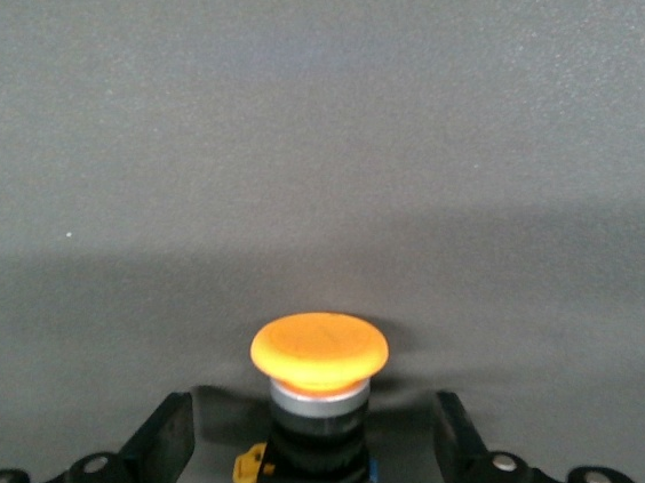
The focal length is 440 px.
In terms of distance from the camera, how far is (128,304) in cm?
15.0

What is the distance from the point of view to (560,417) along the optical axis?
14.6cm

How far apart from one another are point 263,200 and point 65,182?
65 millimetres

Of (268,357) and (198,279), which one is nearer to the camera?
(268,357)

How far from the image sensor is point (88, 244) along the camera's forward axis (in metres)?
0.148

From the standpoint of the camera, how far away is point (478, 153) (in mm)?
136

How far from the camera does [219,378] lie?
6.01 inches

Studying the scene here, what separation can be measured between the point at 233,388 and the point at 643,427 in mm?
141

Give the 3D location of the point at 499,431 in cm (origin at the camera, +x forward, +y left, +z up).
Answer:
(14.9, -6.1, -6.6)

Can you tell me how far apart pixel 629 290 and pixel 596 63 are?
0.071 metres

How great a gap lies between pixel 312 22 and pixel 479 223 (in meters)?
0.080

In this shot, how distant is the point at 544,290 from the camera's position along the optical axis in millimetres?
140

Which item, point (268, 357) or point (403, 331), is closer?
point (268, 357)

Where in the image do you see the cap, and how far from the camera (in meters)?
(320, 354), 0.124 meters

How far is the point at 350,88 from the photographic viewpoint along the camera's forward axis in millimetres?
135

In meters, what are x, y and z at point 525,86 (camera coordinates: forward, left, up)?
(0.132, -0.061, 0.047)

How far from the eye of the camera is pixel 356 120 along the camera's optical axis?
13.7 centimetres
